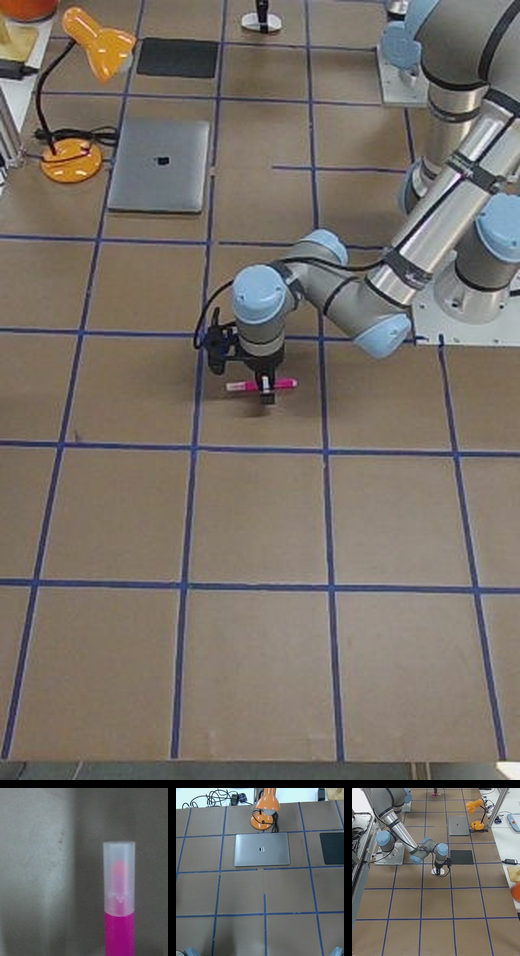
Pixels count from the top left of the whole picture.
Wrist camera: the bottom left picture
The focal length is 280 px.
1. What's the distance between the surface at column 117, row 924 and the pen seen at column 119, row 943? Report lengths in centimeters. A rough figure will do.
Just about 1 cm.
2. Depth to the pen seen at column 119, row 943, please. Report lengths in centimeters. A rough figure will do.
The depth is 14 cm.
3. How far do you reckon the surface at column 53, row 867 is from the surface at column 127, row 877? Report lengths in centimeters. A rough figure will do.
approx 4 cm
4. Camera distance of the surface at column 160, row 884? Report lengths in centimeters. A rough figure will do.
Close to 14 cm.
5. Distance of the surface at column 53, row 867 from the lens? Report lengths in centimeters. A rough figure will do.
That's 14 cm.
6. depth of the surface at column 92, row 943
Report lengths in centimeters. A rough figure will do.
Roughly 15 cm.
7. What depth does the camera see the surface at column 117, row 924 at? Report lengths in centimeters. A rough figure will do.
Approximately 14 cm.
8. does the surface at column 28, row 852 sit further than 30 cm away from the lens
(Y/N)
N
